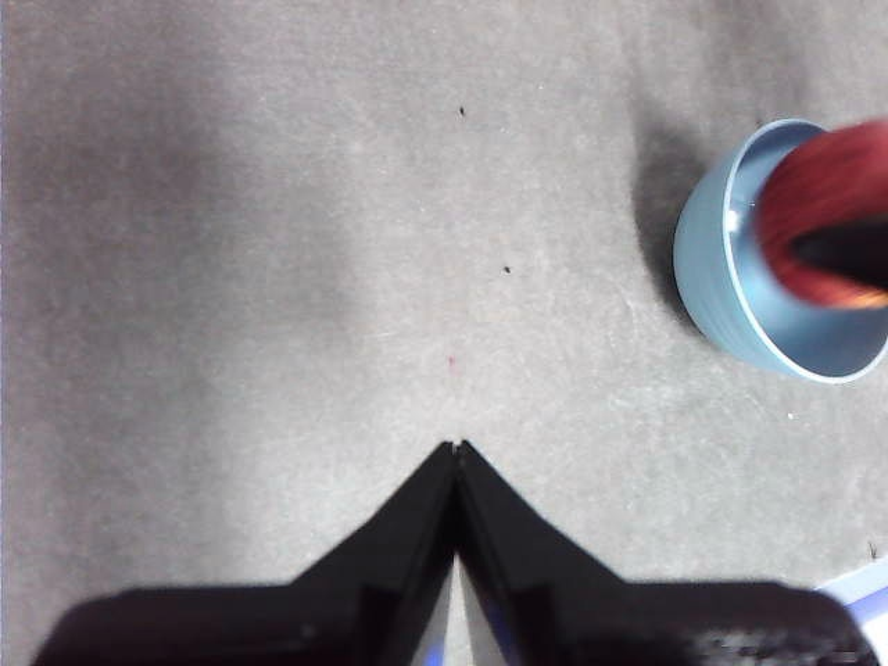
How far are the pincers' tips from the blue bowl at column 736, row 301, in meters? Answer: About 0.183 m from the blue bowl at column 736, row 301.
